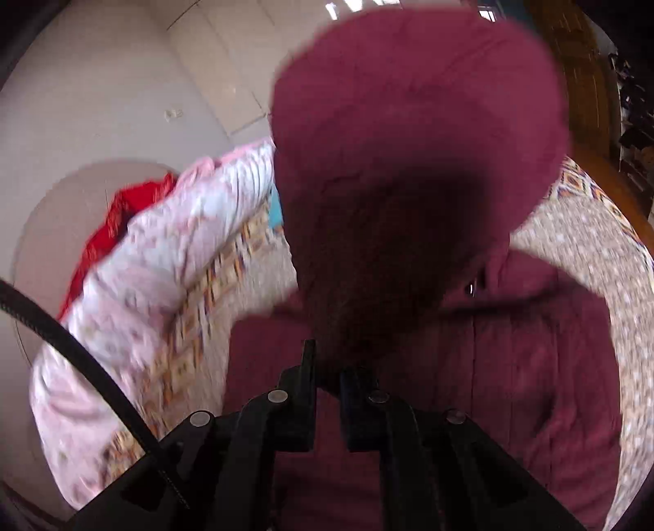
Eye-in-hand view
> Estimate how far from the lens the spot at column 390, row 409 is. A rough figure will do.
71mm
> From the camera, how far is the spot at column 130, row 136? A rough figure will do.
1003mm
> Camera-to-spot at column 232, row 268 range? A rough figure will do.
651mm
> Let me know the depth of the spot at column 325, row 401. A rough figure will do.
225mm
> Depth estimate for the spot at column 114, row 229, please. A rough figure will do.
830mm
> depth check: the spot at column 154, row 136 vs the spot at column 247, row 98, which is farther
the spot at column 247, row 98
